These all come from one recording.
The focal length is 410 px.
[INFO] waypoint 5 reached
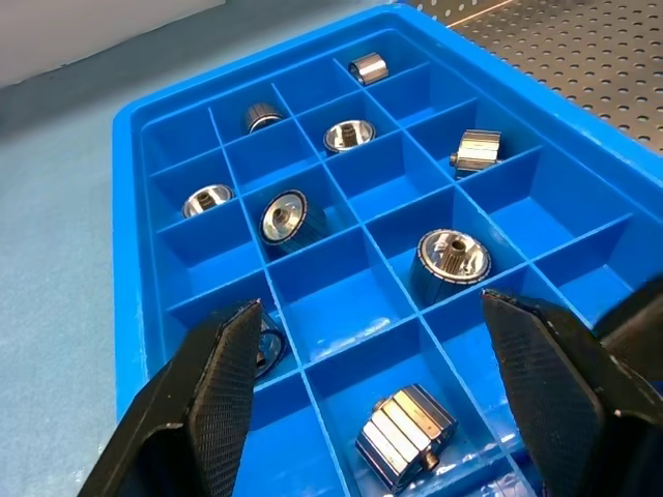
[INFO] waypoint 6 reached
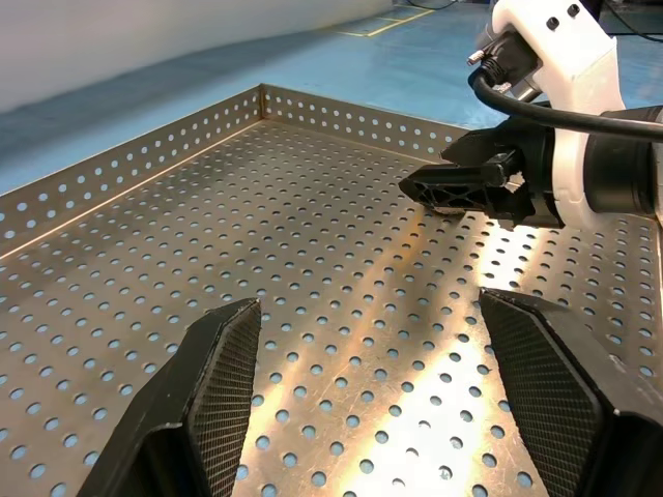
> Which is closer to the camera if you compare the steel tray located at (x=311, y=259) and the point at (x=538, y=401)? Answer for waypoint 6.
The point at (x=538, y=401)
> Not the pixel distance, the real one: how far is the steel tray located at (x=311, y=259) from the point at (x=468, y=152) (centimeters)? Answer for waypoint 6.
~12.1 centimetres
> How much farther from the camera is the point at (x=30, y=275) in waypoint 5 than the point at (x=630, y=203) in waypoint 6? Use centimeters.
12.3 centimetres
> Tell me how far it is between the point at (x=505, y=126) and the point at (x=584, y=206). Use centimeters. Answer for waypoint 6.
~5.6 centimetres
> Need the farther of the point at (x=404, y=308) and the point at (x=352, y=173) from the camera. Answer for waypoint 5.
The point at (x=352, y=173)
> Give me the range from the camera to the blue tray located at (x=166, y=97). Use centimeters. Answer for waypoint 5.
~28.9 centimetres
